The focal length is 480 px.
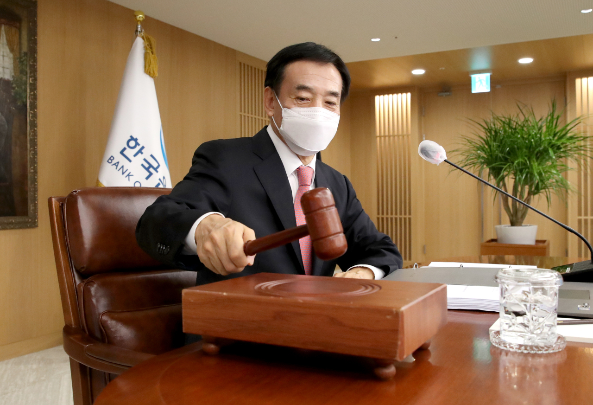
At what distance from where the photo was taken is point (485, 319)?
39.1 inches

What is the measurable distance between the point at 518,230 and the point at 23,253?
4.10m

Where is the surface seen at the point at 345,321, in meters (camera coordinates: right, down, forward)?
(0.06, 0.15, 0.60)

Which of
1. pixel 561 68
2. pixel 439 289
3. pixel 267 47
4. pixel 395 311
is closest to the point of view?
pixel 395 311

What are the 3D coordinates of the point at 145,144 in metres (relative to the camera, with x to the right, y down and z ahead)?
(-1.13, -0.44, 3.62)

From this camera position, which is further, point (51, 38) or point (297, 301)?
point (51, 38)

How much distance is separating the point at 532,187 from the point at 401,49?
2.12 m

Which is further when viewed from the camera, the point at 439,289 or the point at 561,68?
the point at 561,68

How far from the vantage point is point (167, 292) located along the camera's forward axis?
144cm

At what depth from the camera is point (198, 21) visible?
452 centimetres

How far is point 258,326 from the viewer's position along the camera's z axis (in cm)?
66

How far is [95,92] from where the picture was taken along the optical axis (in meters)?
3.98

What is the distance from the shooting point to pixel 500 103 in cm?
709

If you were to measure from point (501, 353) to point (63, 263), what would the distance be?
1.13m

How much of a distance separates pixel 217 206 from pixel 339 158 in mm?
6528

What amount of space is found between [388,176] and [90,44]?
16.5 ft

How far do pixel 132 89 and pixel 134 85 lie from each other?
39 millimetres

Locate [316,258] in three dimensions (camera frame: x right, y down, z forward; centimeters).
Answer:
(6, 15, 134)

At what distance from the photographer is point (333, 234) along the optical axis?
67 cm

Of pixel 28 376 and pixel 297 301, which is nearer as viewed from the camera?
pixel 297 301

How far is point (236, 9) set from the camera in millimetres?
4223

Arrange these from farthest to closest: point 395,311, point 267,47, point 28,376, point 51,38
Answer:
point 267,47 > point 51,38 > point 28,376 > point 395,311

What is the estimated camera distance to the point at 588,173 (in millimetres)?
6574
